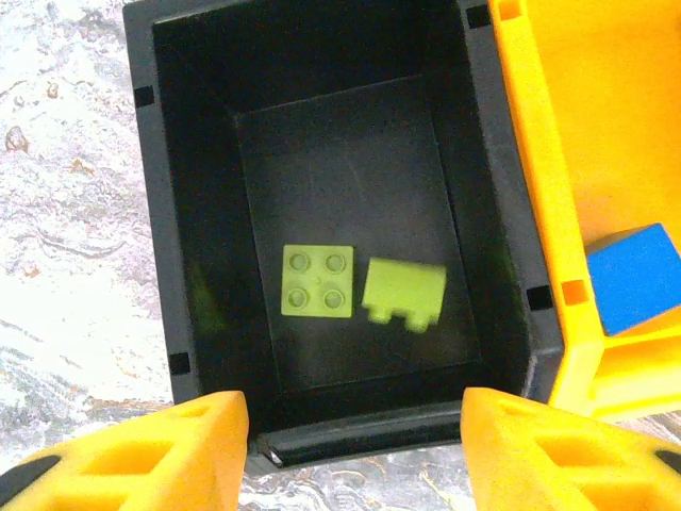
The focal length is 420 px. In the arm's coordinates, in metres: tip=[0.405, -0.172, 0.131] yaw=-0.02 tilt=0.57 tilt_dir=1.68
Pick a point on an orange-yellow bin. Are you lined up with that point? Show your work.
Orange-yellow bin: at (592, 68)
Where the gripper would land: (370, 355)
Offset right in the image ~ 0.106 m
Offset up in the image ~ 0.135 m
Image right, in the arm's axes = (cos(yaw), sin(yaw)) = (cos(-0.02), sin(-0.02)) = (1.000, -0.020)
Image up, in the arm's axes = (-sin(yaw), cos(yaw)) = (0.020, 1.000)
Move = offset right * image right + offset up * image up = 0.106 * (1.000, -0.020) + 0.135 * (0.020, 1.000) = (0.109, 0.133) m
Target = tip + move = (0.405, -0.172) + (0.109, 0.133) = (0.514, -0.039) m
Length of the move = sqrt(0.109**2 + 0.133**2) = 0.172 m
Lined up (within 0.02 m)? 0.172 >= 0.02, so no
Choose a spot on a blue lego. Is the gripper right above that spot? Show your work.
Blue lego: at (634, 270)
Where the gripper would land: (370, 355)
Offset right in the image ~ 0.103 m
Offset up in the image ~ 0.036 m
Image right, in the arm's axes = (cos(yaw), sin(yaw)) = (cos(-0.02), sin(-0.02)) = (1.000, -0.020)
Image up, in the arm's axes = (-sin(yaw), cos(yaw)) = (0.020, 1.000)
Move = offset right * image right + offset up * image up = 0.103 * (1.000, -0.020) + 0.036 * (0.020, 1.000) = (0.104, 0.034) m
Target = tip + move = (0.405, -0.172) + (0.104, 0.034) = (0.509, -0.138) m
Length of the move = sqrt(0.104**2 + 0.034**2) = 0.109 m
Lined up (within 0.02 m)? 0.109 >= 0.02, so no
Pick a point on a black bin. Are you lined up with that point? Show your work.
Black bin: at (305, 121)
Where the gripper would land: (370, 355)
Offset right in the image ~ -0.031 m
Offset up in the image ~ 0.115 m
Image right, in the arm's axes = (cos(yaw), sin(yaw)) = (cos(-0.02), sin(-0.02)) = (1.000, -0.020)
Image up, in the arm's axes = (-sin(yaw), cos(yaw)) = (0.020, 1.000)
Move = offset right * image right + offset up * image up = -0.031 * (1.000, -0.020) + 0.115 * (0.020, 1.000) = (-0.029, 0.116) m
Target = tip + move = (0.405, -0.172) + (-0.029, 0.116) = (0.376, -0.056) m
Length of the move = sqrt((-0.029)**2 + 0.116**2) = 0.120 m
Lined up (within 0.02 m)? 0.120 >= 0.02, so no
